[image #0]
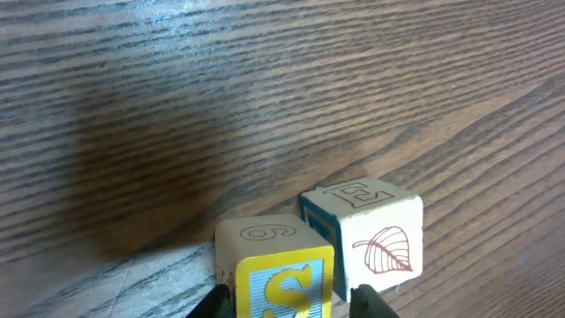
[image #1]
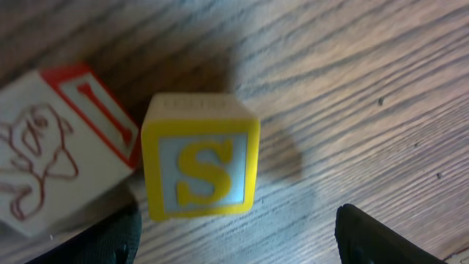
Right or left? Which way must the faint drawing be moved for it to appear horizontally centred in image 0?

Left

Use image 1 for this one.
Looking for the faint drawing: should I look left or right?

Left

